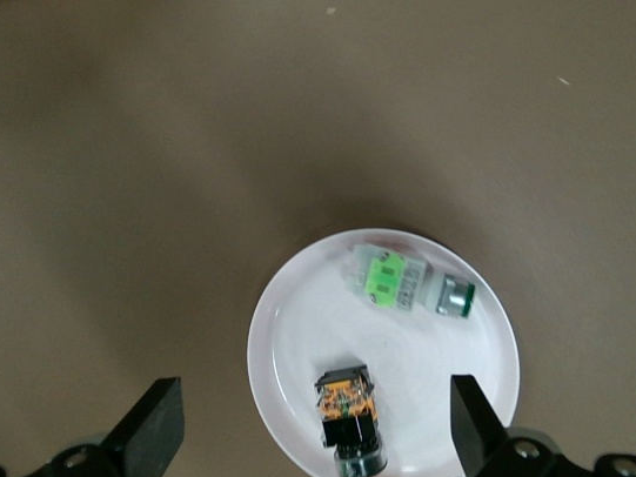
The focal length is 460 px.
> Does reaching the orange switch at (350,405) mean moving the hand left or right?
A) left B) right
B
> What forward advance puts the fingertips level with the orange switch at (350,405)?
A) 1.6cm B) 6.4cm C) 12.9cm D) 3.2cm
C
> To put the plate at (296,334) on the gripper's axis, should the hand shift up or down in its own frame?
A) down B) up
A
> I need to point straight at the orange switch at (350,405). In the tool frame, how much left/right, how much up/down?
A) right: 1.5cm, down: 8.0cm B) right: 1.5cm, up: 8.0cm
A
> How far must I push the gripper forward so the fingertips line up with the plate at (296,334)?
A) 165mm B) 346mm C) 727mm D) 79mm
A
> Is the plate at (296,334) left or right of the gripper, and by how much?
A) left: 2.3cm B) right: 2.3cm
A
